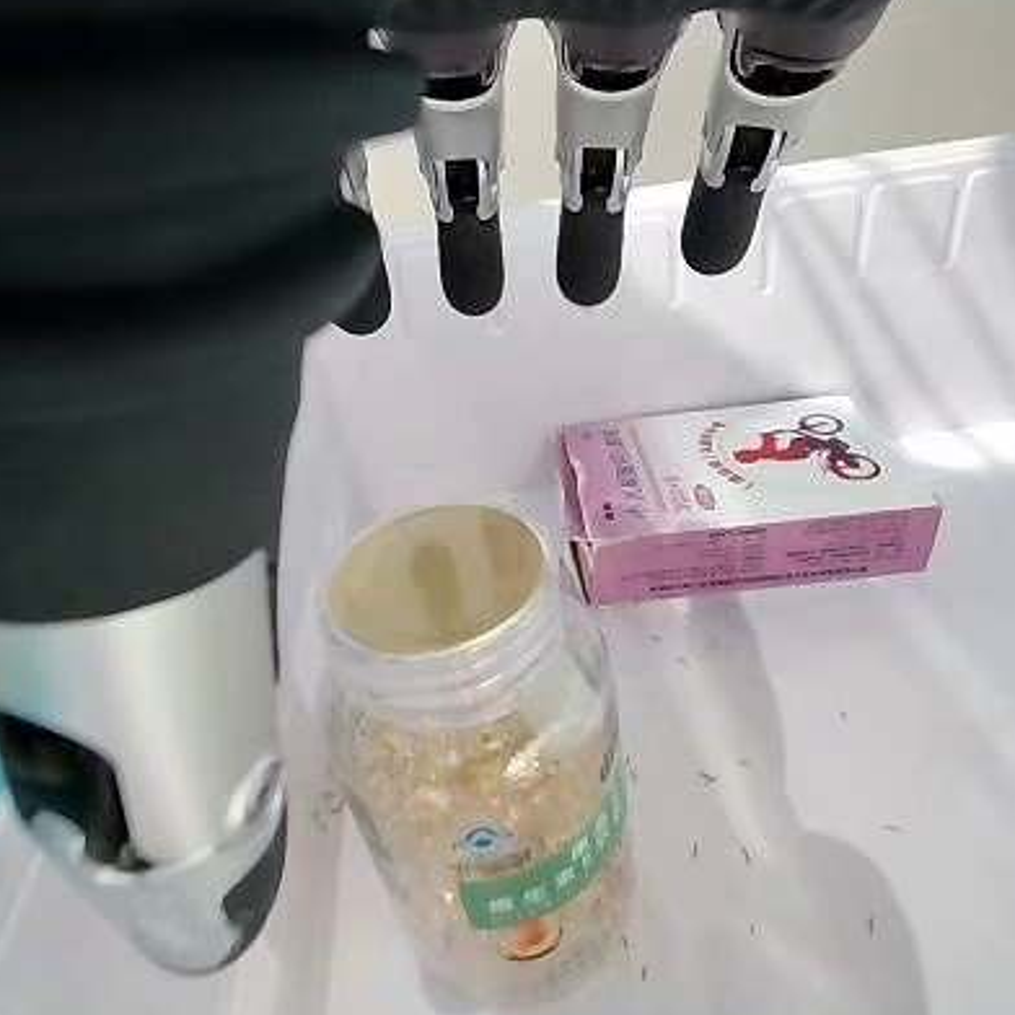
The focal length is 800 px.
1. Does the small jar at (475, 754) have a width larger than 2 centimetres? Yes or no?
yes
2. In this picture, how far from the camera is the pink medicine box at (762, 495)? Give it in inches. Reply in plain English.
Measured from the camera, the pink medicine box at (762, 495) is 9.9 inches away.
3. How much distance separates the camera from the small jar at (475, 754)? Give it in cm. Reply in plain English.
Looking through the camera, the small jar at (475, 754) is about 13.1 centimetres away.
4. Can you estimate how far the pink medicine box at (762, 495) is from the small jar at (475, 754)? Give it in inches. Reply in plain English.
As the crow flies, the small jar at (475, 754) to the pink medicine box at (762, 495) is 5.9 inches.
